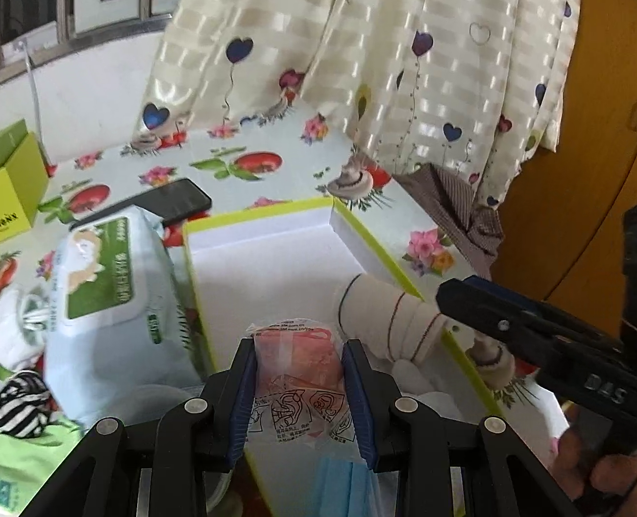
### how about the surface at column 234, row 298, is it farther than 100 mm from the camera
yes

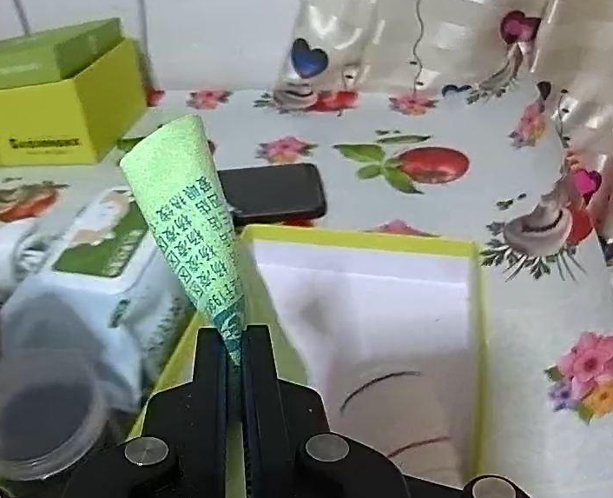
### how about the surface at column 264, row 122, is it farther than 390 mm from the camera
yes

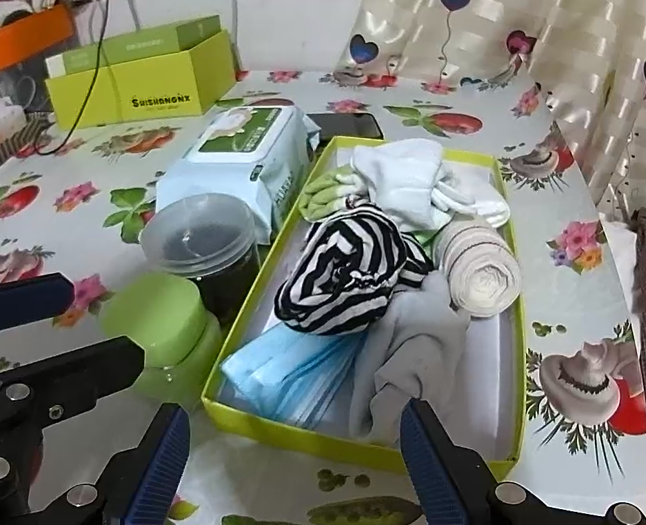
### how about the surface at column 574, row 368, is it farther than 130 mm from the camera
yes

